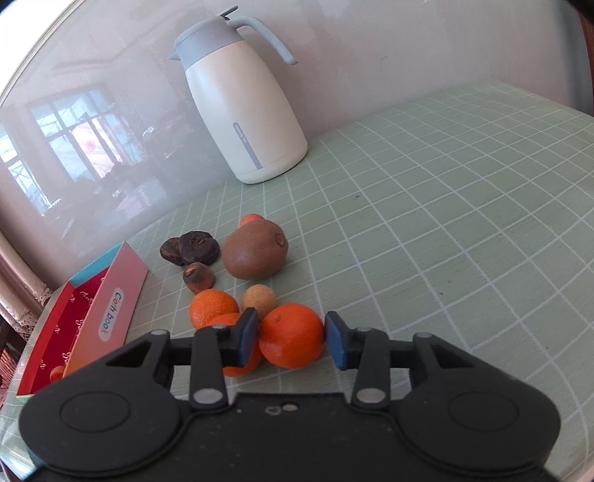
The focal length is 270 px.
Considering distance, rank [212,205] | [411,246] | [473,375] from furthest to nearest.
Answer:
1. [212,205]
2. [411,246]
3. [473,375]

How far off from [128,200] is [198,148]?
20.5 centimetres

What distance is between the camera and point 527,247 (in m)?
0.139

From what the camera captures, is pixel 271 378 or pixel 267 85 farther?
pixel 267 85

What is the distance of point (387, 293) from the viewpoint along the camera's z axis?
176mm

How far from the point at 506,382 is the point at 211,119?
41.7cm

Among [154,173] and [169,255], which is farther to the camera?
[154,173]

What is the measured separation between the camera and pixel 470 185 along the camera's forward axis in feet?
0.685

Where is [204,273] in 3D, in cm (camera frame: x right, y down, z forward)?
(-8.4, 2.1, 26.0)

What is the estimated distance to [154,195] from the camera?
530mm

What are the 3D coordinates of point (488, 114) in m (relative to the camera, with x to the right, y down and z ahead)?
(0.284, -0.198, 0.286)

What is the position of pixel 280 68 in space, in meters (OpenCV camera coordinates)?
(-0.018, -0.321, 0.405)

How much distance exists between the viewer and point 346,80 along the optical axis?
42.7 centimetres

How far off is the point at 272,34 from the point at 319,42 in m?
0.140

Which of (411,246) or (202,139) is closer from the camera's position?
(411,246)

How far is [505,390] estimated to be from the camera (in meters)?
0.047

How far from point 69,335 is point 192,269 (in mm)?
284

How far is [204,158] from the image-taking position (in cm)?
49.8

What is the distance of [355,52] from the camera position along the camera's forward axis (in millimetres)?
394

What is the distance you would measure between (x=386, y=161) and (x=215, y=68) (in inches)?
10.15

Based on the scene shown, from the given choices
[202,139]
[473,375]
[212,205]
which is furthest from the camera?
[202,139]

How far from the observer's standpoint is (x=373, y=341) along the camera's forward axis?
85 mm

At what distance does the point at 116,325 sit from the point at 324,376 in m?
0.243
